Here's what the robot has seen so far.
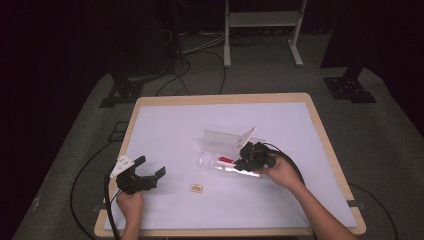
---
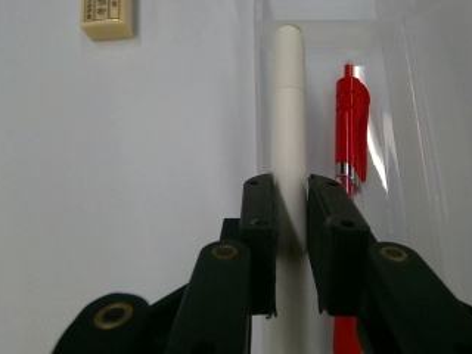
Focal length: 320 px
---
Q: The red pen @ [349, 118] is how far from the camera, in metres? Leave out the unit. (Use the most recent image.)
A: 0.15
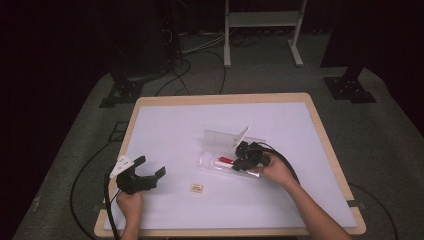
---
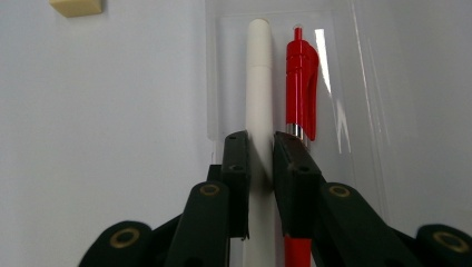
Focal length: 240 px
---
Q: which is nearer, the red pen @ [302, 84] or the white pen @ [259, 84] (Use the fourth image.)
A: white pen
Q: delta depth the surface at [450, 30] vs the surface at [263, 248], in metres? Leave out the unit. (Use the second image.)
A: 0.10
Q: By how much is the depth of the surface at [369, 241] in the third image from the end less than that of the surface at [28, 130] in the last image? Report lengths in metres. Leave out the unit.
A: 0.06
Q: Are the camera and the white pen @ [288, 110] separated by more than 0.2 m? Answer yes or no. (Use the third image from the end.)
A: no
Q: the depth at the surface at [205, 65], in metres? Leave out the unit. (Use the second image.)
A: 0.17
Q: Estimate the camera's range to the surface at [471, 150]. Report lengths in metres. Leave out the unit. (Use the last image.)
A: 0.12
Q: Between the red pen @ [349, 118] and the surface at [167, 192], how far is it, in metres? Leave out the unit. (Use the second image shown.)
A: 0.09
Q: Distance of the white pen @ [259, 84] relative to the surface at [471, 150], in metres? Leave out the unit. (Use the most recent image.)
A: 0.11
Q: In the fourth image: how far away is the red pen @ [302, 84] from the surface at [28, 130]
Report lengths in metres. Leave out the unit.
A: 0.15
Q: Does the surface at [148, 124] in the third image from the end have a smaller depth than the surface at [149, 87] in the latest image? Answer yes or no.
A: no
